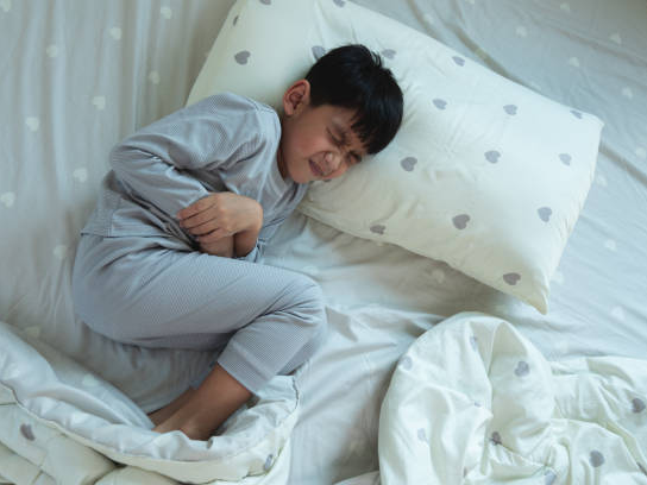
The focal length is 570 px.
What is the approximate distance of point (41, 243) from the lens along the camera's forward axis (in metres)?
0.96

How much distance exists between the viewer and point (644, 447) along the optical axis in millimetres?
938

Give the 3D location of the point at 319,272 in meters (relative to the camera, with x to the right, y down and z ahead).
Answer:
(-0.01, 0.06, 1.05)

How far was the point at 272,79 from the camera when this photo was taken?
1041 millimetres

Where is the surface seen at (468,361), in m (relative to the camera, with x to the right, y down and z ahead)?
(0.24, 0.20, 0.96)

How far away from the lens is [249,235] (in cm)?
98

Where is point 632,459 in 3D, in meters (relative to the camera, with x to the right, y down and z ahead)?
(0.49, 0.35, 0.91)

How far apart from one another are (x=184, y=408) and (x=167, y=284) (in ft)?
0.62

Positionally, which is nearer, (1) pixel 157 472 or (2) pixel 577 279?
(1) pixel 157 472

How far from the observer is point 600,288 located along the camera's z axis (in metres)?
1.14

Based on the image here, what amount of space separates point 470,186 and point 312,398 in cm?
46

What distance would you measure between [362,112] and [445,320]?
40 cm

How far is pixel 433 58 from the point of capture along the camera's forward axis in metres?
1.11

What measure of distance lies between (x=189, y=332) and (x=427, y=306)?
0.45 m

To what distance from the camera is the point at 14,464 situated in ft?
2.48

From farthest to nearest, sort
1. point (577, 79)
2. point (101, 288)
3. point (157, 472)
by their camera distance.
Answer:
point (577, 79) > point (101, 288) > point (157, 472)

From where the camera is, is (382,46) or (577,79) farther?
(577,79)

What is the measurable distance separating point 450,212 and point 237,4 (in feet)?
1.88

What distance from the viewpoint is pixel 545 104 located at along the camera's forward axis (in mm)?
1137

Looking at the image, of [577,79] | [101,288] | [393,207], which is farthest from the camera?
[577,79]

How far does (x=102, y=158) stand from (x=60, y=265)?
8.6 inches

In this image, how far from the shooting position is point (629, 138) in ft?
4.24
